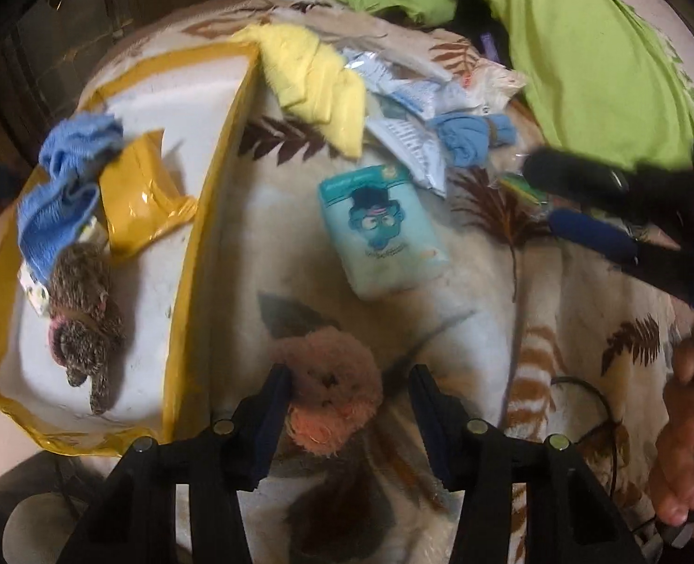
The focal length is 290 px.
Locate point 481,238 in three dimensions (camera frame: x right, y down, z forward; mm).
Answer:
(90, -30, 178)

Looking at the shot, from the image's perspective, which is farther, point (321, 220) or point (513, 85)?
point (513, 85)

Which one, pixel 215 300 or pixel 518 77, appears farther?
pixel 518 77

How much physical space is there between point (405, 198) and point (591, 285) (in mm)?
189

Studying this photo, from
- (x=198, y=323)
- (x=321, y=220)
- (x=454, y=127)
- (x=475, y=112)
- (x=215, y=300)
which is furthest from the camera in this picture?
(x=475, y=112)

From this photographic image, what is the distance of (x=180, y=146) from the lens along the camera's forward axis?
0.564 ft

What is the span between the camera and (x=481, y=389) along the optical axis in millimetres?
133

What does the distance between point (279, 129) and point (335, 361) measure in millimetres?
173

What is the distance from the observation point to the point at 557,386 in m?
0.152

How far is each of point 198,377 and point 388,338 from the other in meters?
0.093

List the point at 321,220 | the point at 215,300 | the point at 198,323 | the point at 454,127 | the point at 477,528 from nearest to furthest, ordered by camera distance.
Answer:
the point at 477,528
the point at 198,323
the point at 215,300
the point at 321,220
the point at 454,127

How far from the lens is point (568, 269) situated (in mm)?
185

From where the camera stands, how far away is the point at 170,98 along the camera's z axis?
0.629ft

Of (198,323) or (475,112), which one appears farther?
(475,112)

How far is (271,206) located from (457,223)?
120 millimetres

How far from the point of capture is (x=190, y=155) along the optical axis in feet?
0.557

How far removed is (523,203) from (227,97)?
0.260 m

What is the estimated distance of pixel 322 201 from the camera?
0.527ft

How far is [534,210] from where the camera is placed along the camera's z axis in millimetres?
183

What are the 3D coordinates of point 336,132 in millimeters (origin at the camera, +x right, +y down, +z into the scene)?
(-7, -98, 170)

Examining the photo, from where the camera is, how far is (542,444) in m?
0.059

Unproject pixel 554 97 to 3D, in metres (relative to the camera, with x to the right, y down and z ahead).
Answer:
(0.245, -0.225, 0.223)

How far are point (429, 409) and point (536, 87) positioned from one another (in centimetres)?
38.6
